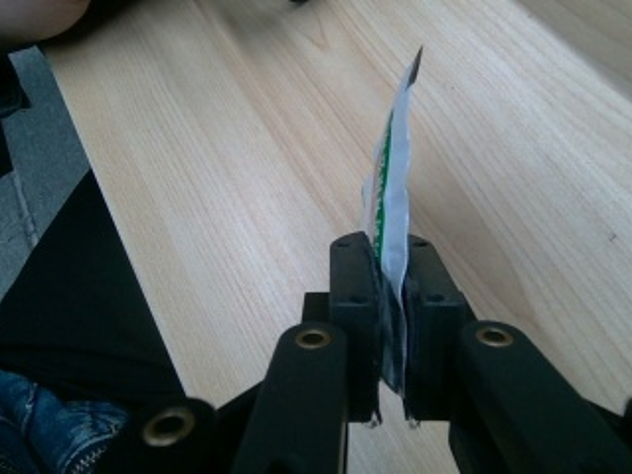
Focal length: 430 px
### How much farther from the viewer is point (200,352) than point (411,374)? Give it in inches. Number only.
4

### From point (42,392), how far is point (8,157)? Give it in inches. Number only.
47

### Estimate the distance between the camera and point (38,166). Give it in inches. Number only.
46

### Is point (8,157) more in the foreground than point (85,224)? (yes/no)
no

### Can you tell how far point (609,97) is from the camera? Give it in inches. Number only.
6

